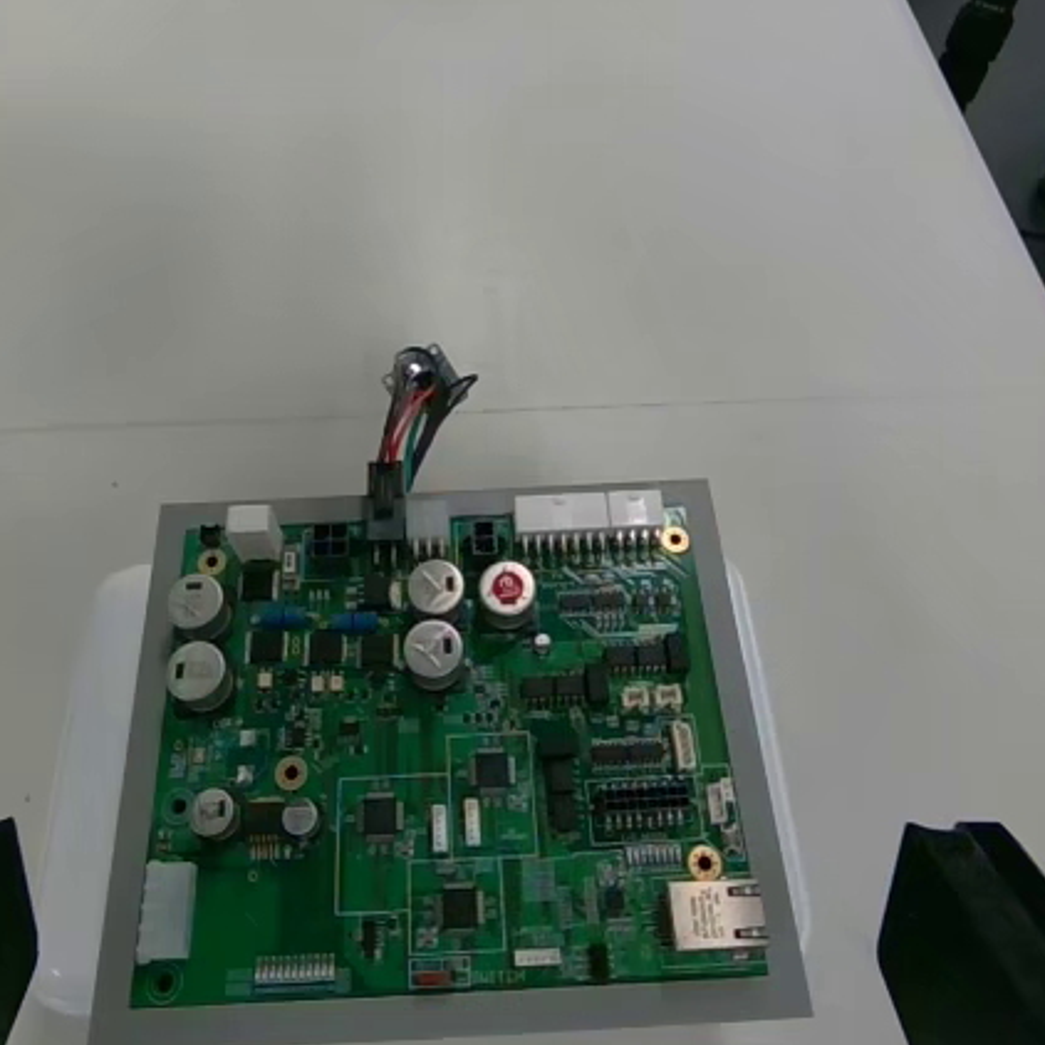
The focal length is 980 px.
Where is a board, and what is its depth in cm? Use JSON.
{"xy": [583, 781], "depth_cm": 28.9}
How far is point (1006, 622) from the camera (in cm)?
47.3
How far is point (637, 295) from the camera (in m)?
0.590
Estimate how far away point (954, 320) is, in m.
0.574
